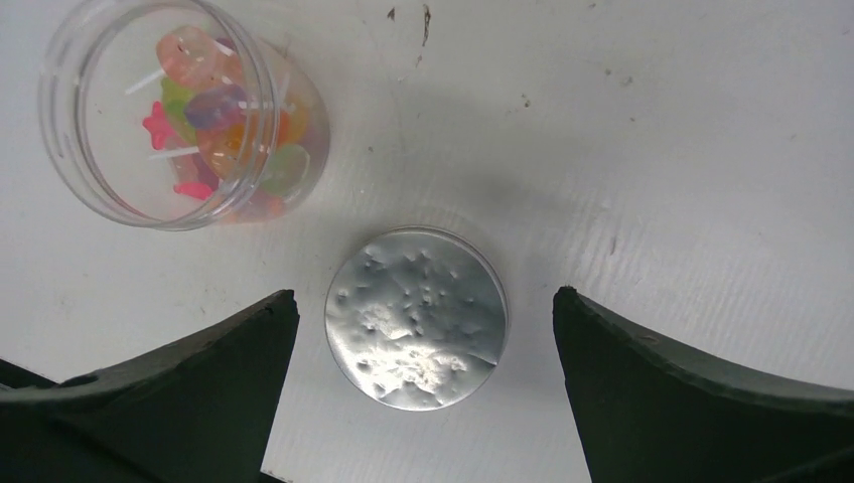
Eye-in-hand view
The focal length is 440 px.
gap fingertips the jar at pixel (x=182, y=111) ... 12.4 centimeters.
